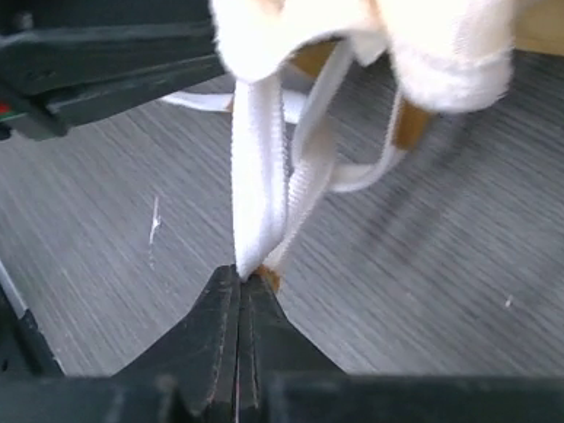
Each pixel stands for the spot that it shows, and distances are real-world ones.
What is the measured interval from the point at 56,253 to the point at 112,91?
217 millimetres

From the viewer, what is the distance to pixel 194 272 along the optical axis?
25.9 cm

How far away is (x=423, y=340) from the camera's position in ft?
0.639

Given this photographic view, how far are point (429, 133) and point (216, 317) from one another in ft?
0.421

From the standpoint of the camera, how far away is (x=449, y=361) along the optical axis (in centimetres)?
18.9

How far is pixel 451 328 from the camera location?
7.49 inches

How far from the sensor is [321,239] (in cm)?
22.5

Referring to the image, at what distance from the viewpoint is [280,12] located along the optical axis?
104mm

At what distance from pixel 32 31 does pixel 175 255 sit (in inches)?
6.75

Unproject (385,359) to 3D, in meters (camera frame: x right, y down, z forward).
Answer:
(0.036, 0.052, 0.201)

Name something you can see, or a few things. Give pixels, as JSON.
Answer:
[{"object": "white tie", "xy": [260, 168]}]

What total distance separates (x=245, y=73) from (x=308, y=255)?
0.128m

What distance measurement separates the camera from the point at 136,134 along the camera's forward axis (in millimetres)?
301

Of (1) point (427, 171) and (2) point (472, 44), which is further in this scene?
(1) point (427, 171)

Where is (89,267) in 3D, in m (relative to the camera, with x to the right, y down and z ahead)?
(-0.104, 0.030, 0.302)

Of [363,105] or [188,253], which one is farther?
[188,253]

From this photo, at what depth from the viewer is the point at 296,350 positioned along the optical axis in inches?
3.64

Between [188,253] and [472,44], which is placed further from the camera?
[188,253]
